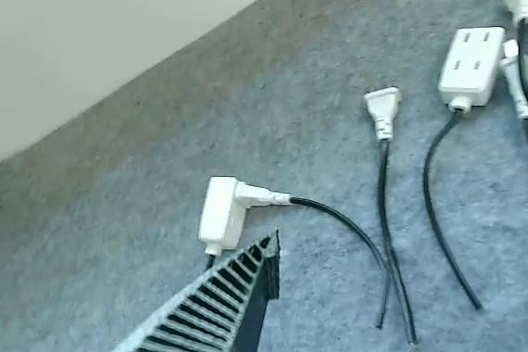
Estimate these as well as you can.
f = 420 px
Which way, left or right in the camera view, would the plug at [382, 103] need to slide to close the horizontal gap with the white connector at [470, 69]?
right

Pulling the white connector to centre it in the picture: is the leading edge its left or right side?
left

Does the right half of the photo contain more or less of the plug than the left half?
more

